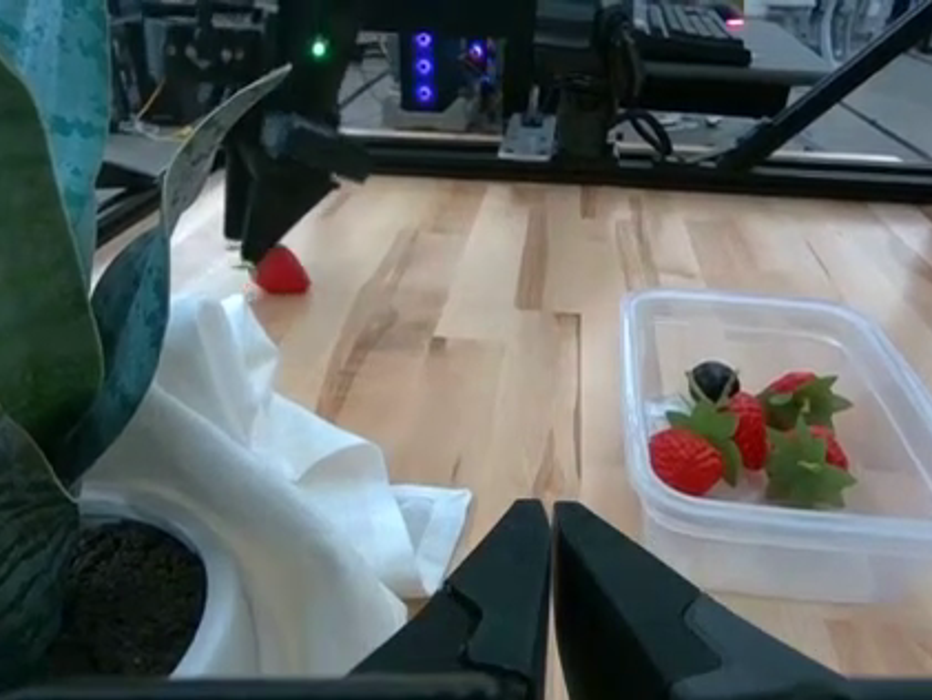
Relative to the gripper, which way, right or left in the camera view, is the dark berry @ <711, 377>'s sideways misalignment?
right
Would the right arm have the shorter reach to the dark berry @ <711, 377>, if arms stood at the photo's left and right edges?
yes
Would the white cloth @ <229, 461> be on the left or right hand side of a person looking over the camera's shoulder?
left
